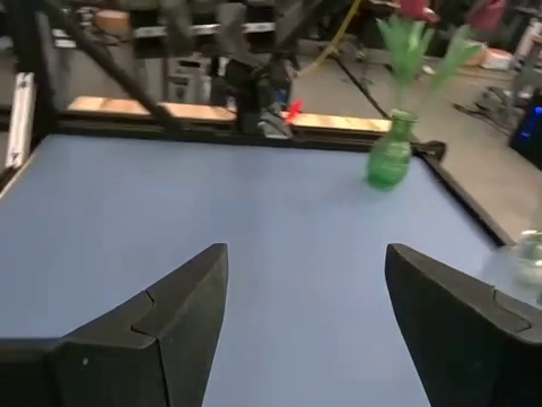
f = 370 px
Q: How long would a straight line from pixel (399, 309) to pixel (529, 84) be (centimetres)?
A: About 407.5 centimetres.
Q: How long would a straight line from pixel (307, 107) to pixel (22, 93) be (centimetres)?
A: About 278.8 centimetres.
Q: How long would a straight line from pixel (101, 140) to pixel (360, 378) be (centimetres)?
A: About 57.3 centimetres.
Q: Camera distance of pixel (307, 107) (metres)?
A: About 3.200 metres.
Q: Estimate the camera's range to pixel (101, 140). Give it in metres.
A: About 0.664 metres.
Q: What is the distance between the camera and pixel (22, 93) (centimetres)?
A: About 58.9 centimetres.
